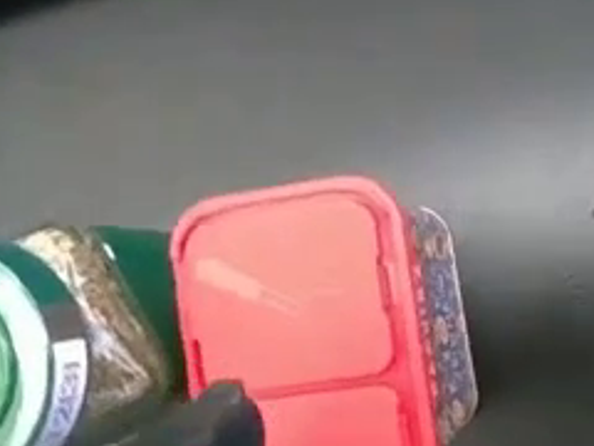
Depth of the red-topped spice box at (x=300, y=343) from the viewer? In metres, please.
0.15
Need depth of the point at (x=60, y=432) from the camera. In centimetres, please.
14
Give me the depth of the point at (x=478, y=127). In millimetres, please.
224
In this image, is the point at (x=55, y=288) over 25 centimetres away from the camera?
No.
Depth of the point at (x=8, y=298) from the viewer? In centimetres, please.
14
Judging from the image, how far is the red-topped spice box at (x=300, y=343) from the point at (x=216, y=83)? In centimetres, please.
12
